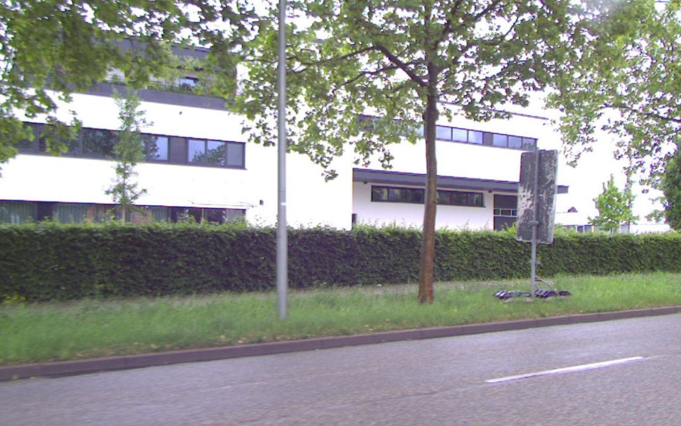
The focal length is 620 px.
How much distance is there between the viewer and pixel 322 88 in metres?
12.5

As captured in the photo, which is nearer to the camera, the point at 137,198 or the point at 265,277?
the point at 265,277

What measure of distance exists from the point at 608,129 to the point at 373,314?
1288cm

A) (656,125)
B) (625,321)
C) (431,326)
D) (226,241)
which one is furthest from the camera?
(656,125)

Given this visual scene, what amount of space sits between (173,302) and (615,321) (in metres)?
8.42

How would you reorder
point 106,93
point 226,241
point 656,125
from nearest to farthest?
point 226,241
point 656,125
point 106,93

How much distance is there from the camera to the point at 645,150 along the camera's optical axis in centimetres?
2322

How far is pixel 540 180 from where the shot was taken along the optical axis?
46.6 ft

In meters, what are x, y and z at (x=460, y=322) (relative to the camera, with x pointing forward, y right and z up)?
(11.33, 2.18, -1.92)

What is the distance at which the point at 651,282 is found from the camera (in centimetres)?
1740

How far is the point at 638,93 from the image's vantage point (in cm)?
2059

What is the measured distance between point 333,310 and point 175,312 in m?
2.71

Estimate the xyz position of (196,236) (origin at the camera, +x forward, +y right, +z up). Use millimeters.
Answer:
(15045, -3520, -551)

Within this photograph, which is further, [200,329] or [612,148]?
[612,148]

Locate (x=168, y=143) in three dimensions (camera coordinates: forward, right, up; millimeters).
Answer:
(30068, -8439, 3226)

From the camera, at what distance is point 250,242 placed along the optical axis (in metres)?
15.9

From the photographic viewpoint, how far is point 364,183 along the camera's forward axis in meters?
36.1

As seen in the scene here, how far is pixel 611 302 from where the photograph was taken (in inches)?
559

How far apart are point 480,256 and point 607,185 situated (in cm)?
3449

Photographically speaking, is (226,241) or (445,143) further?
(445,143)

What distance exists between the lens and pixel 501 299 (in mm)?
13080

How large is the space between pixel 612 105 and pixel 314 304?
13.7 meters

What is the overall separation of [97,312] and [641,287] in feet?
42.9
